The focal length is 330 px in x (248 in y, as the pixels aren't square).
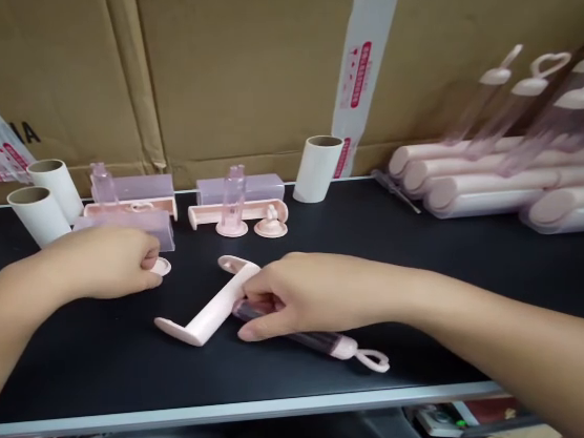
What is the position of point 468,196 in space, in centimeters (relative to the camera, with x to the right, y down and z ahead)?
(18.8, -2.6, 46.9)

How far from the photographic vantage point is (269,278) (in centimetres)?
25.9

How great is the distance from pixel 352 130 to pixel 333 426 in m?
0.514

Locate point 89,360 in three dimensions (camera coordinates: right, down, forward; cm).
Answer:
(-18.3, 17.3, 25.0)

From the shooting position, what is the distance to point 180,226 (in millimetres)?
405

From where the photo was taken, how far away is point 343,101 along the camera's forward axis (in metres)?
0.489

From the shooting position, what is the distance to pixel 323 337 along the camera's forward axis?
281 millimetres

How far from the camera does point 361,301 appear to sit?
0.229 m

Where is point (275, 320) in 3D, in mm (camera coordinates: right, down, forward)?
(-11, 102, 251)

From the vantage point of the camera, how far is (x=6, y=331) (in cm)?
15.9

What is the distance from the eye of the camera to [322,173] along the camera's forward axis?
46.6 centimetres

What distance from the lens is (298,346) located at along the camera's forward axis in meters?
0.271

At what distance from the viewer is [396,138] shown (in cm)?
55.6
